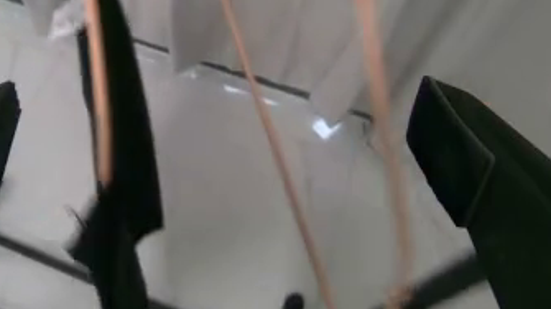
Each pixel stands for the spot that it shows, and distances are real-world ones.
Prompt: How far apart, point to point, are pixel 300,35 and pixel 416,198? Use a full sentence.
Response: Measured point to point, pixel 300,35 and pixel 416,198 are 0.47 m apart.

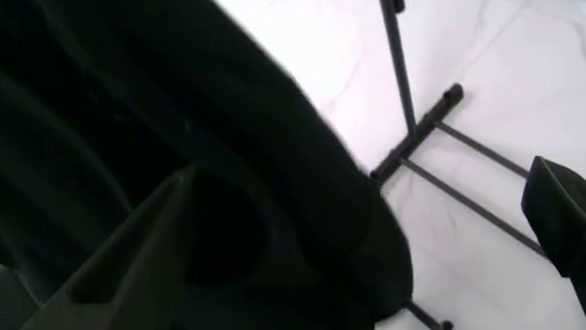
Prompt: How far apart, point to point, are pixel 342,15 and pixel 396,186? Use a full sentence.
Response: Measured point to point, pixel 342,15 and pixel 396,186 are 0.70 m apart.

